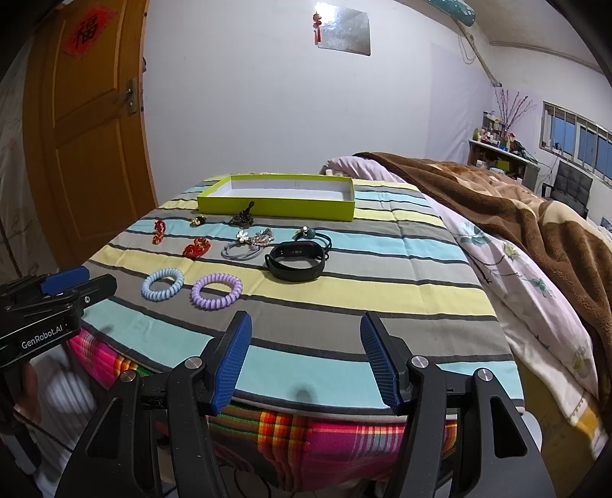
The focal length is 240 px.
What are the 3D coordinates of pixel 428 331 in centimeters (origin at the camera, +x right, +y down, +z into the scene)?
(11.2, 6.6, 18.4)

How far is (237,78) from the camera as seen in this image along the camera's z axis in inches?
41.52

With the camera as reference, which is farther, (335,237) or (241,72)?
(241,72)

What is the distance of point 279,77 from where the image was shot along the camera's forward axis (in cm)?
112.0

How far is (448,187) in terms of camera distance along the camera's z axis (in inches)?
25.17

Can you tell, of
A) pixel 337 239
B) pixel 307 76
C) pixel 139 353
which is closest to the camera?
pixel 139 353

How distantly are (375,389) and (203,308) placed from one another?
16.7 cm

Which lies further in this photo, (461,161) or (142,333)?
(461,161)

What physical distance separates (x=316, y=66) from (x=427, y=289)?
1.528 meters

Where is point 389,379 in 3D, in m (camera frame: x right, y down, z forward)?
(0.031, 0.044, 0.073)

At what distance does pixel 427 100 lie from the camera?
1418 millimetres

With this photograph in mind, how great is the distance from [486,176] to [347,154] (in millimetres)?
941

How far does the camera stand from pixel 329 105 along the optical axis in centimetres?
129.5

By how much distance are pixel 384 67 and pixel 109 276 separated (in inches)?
74.27

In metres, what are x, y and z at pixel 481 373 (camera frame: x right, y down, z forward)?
(0.066, 0.043, 0.061)

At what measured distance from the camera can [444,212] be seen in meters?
0.508

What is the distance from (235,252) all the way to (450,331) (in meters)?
0.262

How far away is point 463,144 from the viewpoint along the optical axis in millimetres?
1732

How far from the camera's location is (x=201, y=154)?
124.9cm

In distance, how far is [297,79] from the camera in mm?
1150

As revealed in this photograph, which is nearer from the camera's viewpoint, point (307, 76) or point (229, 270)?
point (229, 270)

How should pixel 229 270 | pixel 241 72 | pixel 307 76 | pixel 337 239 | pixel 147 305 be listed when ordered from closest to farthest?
pixel 147 305 < pixel 229 270 < pixel 337 239 < pixel 241 72 < pixel 307 76

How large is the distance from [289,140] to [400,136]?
0.878 m
